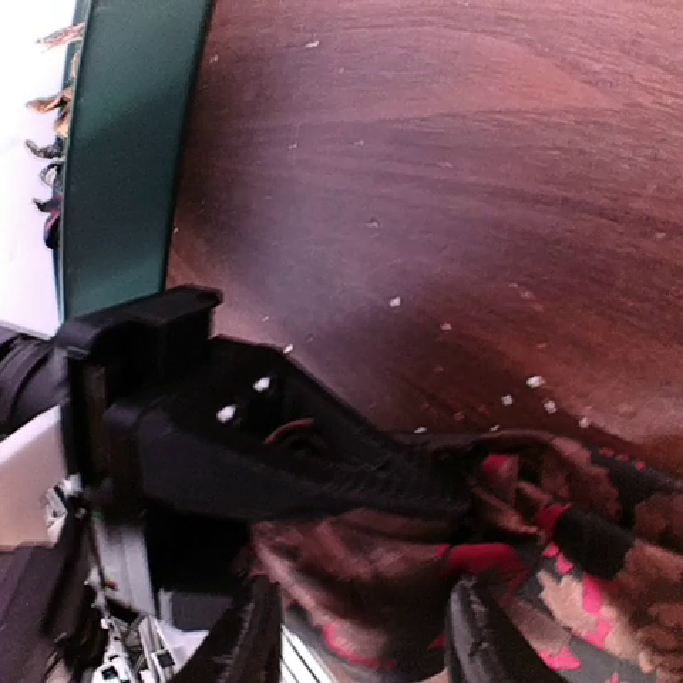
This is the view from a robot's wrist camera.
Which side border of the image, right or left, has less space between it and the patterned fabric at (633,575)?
Right
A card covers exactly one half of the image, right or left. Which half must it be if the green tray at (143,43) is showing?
Right
